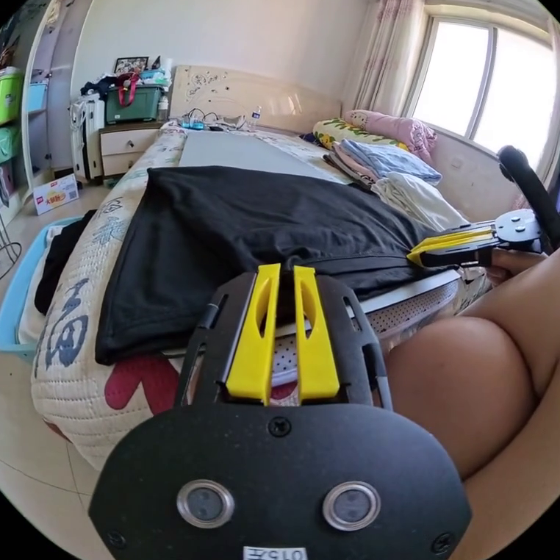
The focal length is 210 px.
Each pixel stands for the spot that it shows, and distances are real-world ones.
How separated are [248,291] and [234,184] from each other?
322 mm

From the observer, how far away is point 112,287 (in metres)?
0.153

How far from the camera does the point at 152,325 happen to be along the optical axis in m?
0.132

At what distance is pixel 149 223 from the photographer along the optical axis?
0.237 m

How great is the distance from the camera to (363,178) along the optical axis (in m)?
0.740

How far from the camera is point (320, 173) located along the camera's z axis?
704 mm

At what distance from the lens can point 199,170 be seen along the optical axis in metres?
0.364

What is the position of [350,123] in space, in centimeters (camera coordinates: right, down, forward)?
(73.4, -163.2, 168.9)

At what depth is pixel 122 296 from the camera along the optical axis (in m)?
0.149

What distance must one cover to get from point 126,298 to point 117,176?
2.082 m

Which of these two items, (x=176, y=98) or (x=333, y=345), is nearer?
(x=333, y=345)

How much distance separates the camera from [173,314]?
14.7 centimetres

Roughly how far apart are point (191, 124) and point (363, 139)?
4.954 feet

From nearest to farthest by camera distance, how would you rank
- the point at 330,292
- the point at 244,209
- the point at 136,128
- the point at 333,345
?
the point at 333,345 → the point at 330,292 → the point at 244,209 → the point at 136,128

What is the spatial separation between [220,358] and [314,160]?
1134mm

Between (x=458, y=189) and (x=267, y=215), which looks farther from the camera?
(x=458, y=189)

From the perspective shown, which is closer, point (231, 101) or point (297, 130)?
point (231, 101)

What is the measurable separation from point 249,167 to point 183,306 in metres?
0.539

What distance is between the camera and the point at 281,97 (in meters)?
1.926

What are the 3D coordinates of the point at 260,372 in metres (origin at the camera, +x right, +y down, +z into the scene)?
(-0.007, 0.032, 0.068)

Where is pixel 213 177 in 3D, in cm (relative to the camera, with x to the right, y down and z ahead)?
(-13.2, -20.0, 36.2)

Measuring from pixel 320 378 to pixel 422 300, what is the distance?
277 mm

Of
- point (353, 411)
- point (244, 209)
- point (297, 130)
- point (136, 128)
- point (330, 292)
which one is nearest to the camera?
point (353, 411)
